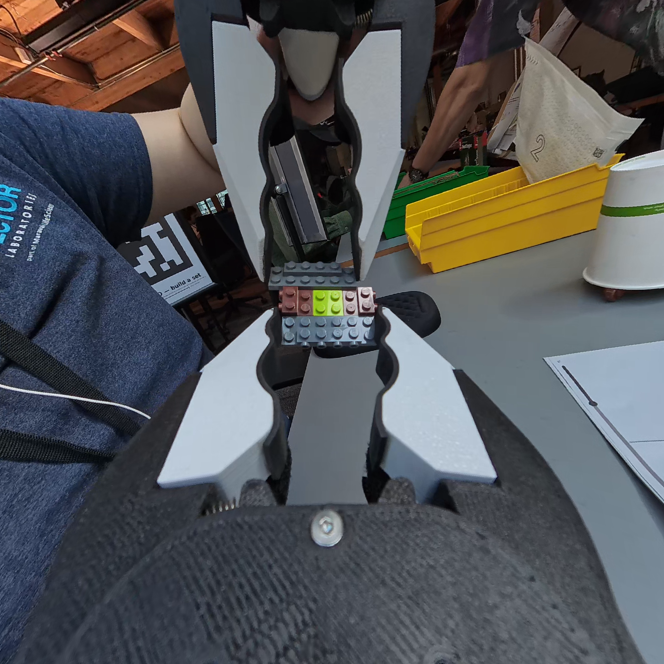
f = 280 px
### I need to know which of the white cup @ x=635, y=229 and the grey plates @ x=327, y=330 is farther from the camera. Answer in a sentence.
Of the white cup @ x=635, y=229 and the grey plates @ x=327, y=330, the camera is farther from the white cup.

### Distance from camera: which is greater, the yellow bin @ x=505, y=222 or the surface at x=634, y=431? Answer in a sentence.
Comparing the surface at x=634, y=431 and the yellow bin @ x=505, y=222, the more distant object is the yellow bin @ x=505, y=222.

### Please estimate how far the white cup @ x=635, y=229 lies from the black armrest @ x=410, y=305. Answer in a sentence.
The black armrest @ x=410, y=305 lies at a distance from the white cup @ x=635, y=229 of about 9.1 inches.

